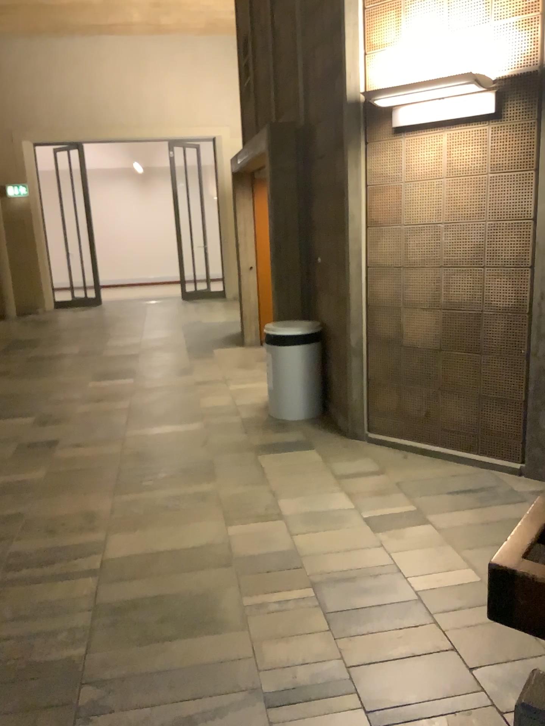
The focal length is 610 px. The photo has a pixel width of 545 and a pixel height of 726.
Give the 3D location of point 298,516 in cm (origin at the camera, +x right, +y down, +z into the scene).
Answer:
(14, 85, 319)

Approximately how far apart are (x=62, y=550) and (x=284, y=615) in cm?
119

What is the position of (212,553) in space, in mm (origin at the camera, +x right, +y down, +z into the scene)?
(-275, 932, 2865)

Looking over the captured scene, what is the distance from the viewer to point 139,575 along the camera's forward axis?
106 inches

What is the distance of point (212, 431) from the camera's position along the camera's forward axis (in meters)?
4.51

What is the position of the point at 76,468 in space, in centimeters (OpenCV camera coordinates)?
(-125, 73, 392)

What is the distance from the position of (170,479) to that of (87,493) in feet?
1.58

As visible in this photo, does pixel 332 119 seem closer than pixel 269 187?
Yes

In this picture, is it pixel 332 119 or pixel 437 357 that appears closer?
pixel 437 357

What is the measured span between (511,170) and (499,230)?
315mm

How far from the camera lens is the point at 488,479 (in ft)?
11.5

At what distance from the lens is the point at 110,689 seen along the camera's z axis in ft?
6.74

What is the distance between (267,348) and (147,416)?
3.62ft

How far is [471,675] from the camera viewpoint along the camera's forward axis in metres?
2.02

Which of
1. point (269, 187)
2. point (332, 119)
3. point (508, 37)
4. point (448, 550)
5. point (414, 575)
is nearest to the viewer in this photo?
point (414, 575)

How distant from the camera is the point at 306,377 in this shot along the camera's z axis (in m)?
4.68

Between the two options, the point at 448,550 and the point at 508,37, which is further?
the point at 508,37

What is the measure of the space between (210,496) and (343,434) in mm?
1283

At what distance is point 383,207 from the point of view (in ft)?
12.4

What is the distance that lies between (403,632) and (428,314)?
2.00m

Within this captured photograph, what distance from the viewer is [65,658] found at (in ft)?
7.24

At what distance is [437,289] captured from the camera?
12.0 ft

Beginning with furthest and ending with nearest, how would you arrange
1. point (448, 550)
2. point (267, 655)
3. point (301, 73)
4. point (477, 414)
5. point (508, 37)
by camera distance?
point (301, 73)
point (477, 414)
point (508, 37)
point (448, 550)
point (267, 655)
